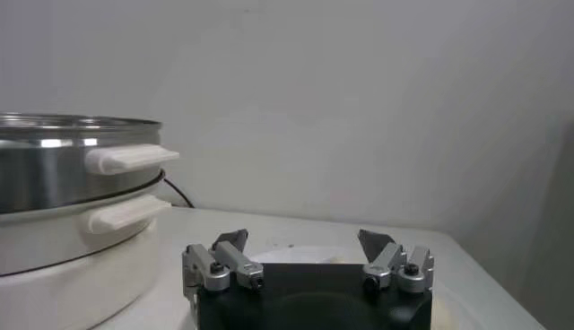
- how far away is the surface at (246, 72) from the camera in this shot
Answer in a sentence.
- The surface at (246, 72) has a depth from the camera of 663 millimeters.
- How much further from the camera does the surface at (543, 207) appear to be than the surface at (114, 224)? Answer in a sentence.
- Depth-wise, the surface at (543, 207) exceeds the surface at (114, 224) by 354 millimeters.
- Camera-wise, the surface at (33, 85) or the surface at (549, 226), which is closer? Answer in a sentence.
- In this photo, of the surface at (33, 85) and the surface at (549, 226), the one closer to the camera is the surface at (549, 226).
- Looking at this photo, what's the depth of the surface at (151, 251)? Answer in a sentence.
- The surface at (151, 251) is at a depth of 390 millimeters.
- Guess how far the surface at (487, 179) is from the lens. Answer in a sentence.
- The range from the camera to the surface at (487, 179) is 637 millimeters.
